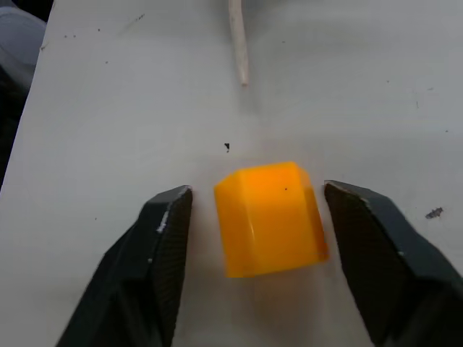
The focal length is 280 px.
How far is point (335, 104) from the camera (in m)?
0.111
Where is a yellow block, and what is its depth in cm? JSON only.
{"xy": [269, 216], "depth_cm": 8.2}
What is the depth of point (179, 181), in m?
0.101
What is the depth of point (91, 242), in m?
0.092
